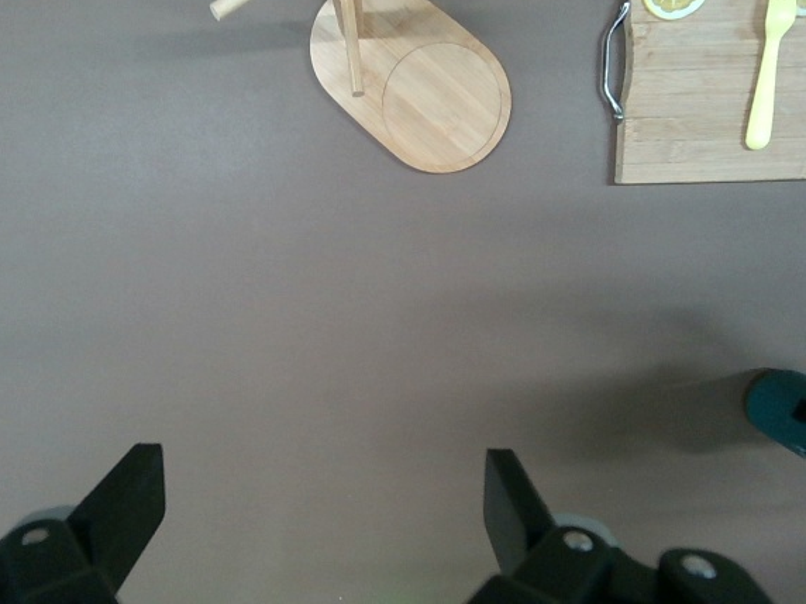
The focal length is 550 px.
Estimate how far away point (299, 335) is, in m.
0.602
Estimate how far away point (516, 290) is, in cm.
58.9
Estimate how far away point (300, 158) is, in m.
0.567
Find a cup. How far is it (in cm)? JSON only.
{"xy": [779, 411], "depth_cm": 54.1}
